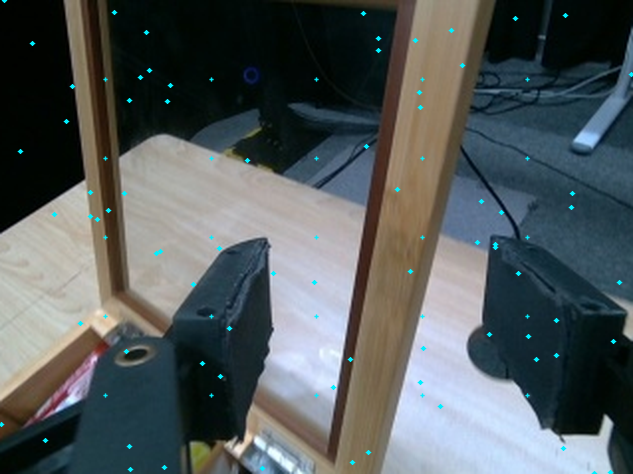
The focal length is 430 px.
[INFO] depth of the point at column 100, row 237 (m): 0.29
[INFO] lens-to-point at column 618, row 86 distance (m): 1.55
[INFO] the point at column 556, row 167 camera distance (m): 1.41
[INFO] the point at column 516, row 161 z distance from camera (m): 1.47
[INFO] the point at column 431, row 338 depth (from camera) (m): 0.33
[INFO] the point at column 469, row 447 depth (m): 0.27
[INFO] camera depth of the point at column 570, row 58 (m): 1.80
